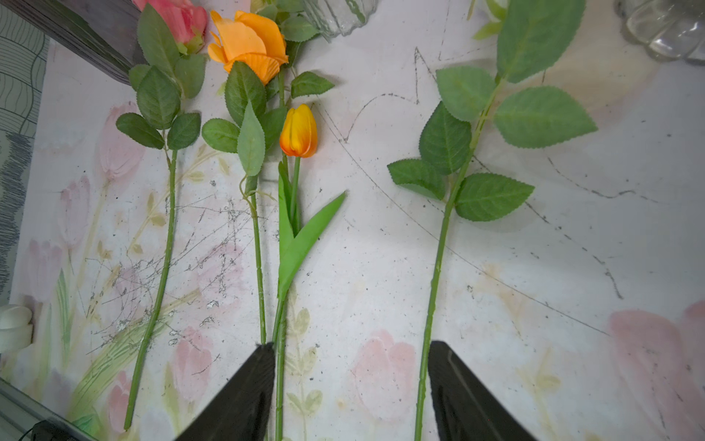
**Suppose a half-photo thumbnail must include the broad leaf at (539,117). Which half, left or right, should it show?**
Right

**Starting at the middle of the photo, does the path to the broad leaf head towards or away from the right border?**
Towards

